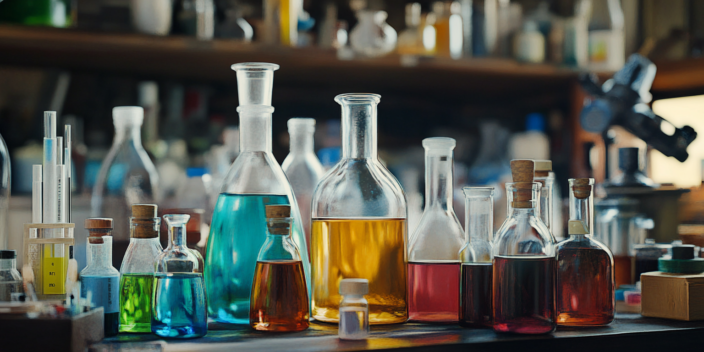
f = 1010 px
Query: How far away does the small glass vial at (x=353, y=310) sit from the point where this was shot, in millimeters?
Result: About 887 mm
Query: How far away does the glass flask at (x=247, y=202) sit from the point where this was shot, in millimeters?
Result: About 976 mm
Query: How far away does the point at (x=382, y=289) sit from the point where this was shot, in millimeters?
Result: About 947 mm
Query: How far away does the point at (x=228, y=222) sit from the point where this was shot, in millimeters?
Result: About 970 mm
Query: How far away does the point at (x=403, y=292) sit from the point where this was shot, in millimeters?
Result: About 958 mm
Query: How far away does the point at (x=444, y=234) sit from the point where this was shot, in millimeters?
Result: About 987 mm
